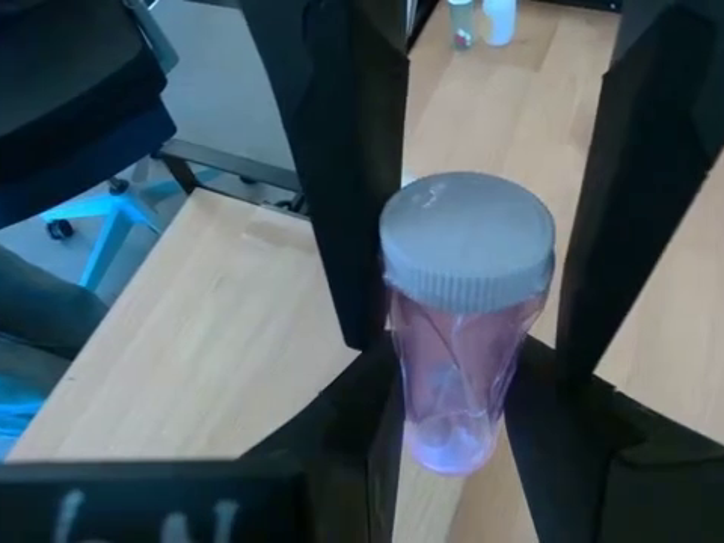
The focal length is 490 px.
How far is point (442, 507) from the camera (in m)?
0.189
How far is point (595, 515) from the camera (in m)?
0.064
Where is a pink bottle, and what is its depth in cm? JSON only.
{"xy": [466, 225], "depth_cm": 7.4}
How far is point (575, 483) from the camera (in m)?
0.070
